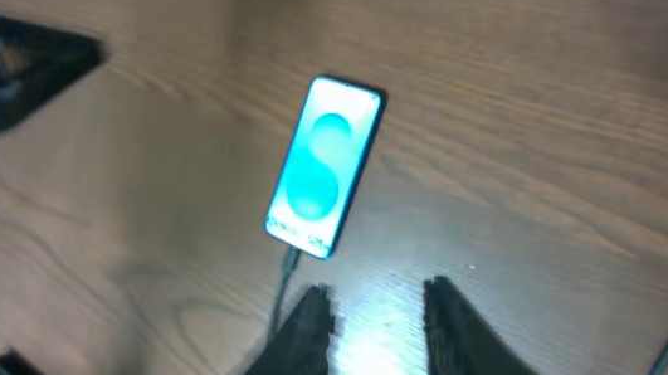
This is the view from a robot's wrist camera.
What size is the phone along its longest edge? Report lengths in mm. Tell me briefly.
I'd put the phone at 158 mm.
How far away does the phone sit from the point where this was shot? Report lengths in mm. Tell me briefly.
Roughly 367 mm.
